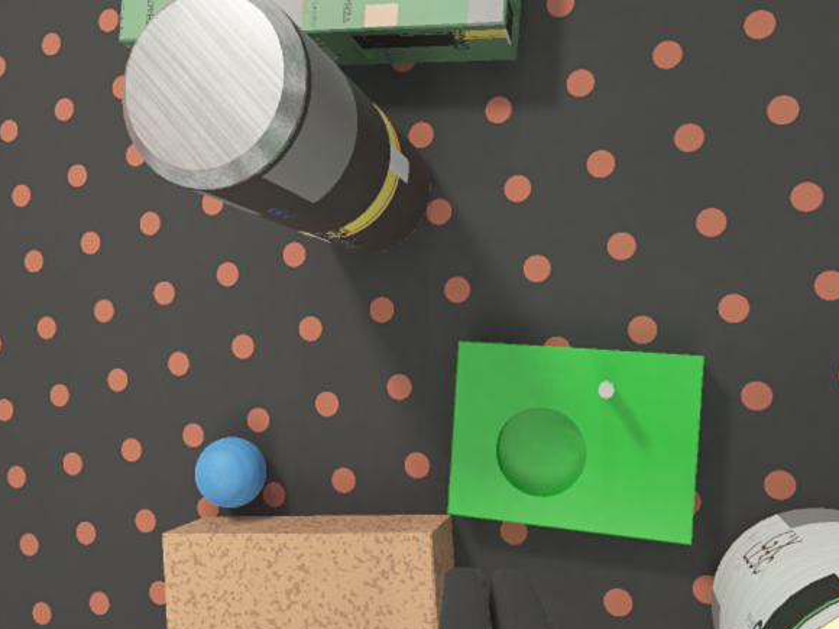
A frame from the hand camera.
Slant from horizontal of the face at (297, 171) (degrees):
90
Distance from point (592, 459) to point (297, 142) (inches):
6.1
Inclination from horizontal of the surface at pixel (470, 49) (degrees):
90
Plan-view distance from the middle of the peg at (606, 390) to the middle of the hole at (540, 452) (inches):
1.3
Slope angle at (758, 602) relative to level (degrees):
90
